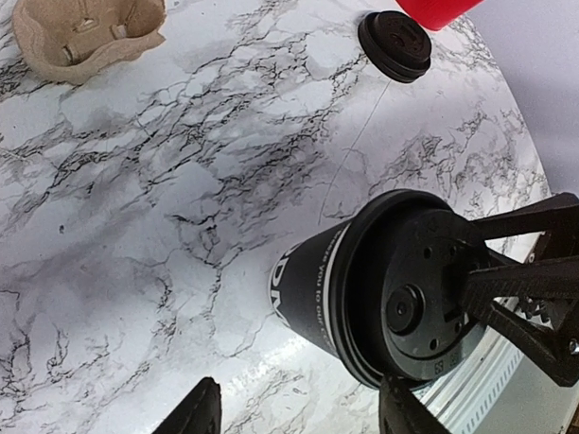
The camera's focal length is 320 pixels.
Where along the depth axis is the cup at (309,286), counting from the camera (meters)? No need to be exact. Approx. 0.13 meters.
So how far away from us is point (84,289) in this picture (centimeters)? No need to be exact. Approx. 16 centimeters.
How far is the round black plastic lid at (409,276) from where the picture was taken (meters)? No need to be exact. Approx. 0.11 meters.
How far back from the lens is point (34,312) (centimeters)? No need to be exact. Approx. 15 centimeters.
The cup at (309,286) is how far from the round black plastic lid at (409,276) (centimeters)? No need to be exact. Approx. 4 centimeters.
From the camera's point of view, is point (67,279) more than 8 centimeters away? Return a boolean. True
